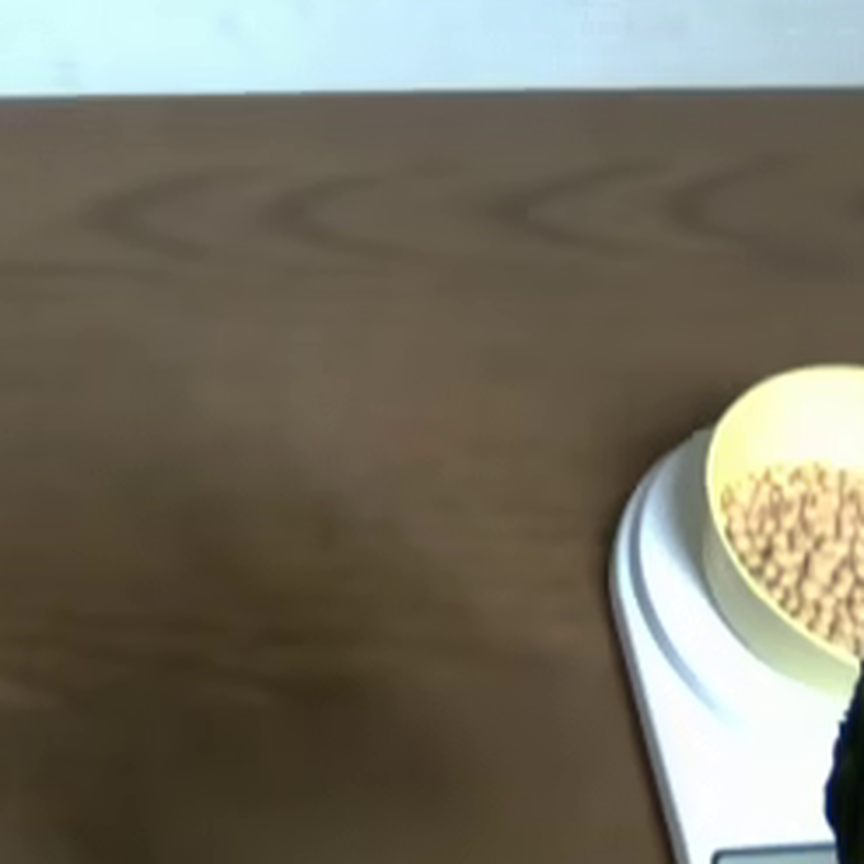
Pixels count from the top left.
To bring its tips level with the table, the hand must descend two hundred eighty-six millimetres.
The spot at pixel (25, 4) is fifty-five millimetres above the table.
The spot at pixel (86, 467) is zero millimetres above the table.
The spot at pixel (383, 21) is forty-four millimetres above the table.
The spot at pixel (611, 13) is forty-eight millimetres above the table.
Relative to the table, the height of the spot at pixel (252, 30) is thirty-eight millimetres.
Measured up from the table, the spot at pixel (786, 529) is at fifty-two millimetres.
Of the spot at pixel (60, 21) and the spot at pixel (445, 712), the spot at pixel (60, 21) is higher.
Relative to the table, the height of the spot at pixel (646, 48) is twenty-five millimetres.
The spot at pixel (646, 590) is thirty-four millimetres above the table.
